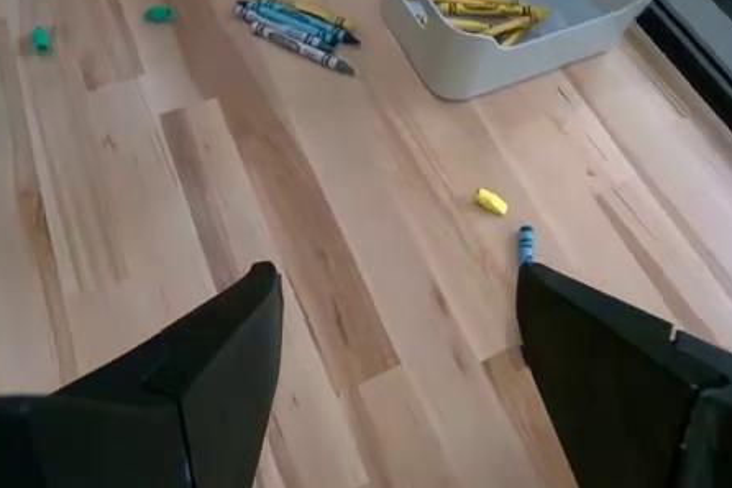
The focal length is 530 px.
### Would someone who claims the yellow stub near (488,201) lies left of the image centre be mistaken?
yes

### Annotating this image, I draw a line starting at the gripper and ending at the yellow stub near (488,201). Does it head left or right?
right

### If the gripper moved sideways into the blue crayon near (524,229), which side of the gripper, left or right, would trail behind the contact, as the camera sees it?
left

